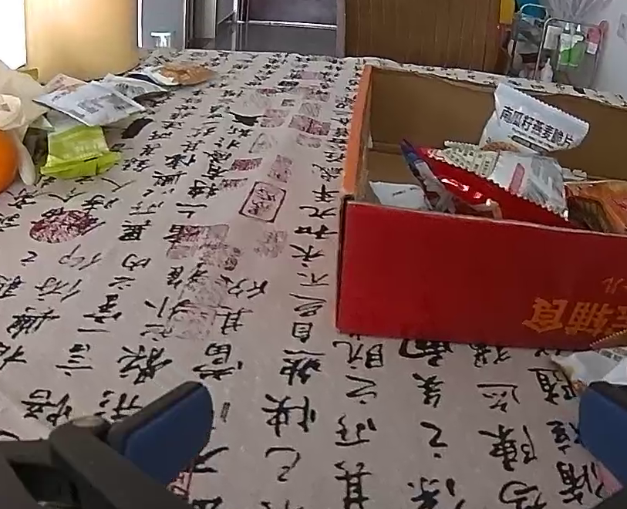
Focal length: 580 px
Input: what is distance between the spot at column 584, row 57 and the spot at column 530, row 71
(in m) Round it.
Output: 0.24 m.
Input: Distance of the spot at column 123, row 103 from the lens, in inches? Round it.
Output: 18 in.
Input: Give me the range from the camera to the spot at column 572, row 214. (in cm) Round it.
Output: 34 cm.
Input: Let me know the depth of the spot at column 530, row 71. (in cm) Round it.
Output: 212 cm.
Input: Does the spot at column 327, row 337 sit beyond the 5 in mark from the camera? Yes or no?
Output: Yes.
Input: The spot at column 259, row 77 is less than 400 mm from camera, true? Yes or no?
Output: No.
